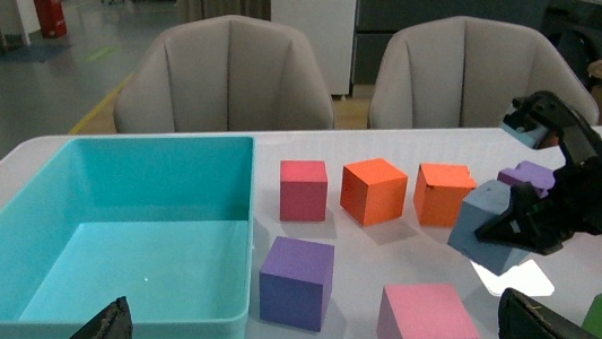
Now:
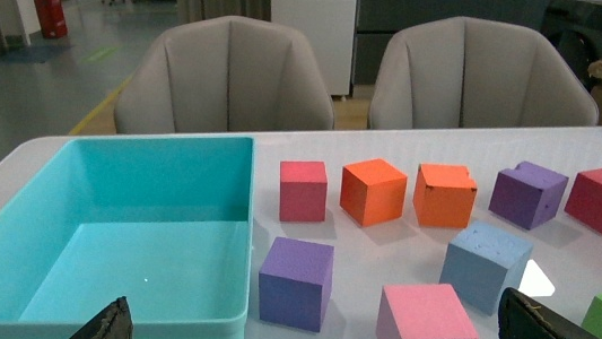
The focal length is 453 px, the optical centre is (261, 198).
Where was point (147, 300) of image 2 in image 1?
[147, 299]
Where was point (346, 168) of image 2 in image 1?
[346, 168]
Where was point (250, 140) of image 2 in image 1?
[250, 140]
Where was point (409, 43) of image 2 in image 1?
[409, 42]
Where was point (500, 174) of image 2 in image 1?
[501, 174]
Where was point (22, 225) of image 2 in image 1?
[21, 224]
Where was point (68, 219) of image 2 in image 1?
[68, 218]
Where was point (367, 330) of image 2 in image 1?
[368, 330]
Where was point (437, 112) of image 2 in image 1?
[438, 111]
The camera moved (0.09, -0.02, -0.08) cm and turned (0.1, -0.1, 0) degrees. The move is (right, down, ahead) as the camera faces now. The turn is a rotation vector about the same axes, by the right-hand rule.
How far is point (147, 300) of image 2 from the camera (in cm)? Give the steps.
In image 1: (147, 299)
Lens distortion: small
Corrected for the turn = (147, 299) rotated by (-0.1, 0.1, 0) degrees = (148, 300)
Parallax in x = 148 - 147 = 1 px, too small to triangulate
Depth: about 46.1 cm
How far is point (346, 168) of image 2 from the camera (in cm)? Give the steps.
In image 1: (346, 168)
Lens distortion: small
Corrected for the turn = (346, 168) rotated by (-0.1, 0.1, 0) degrees = (347, 169)
Parallax in x = 347 - 346 = 1 px, too small to triangulate
Depth: about 57.6 cm
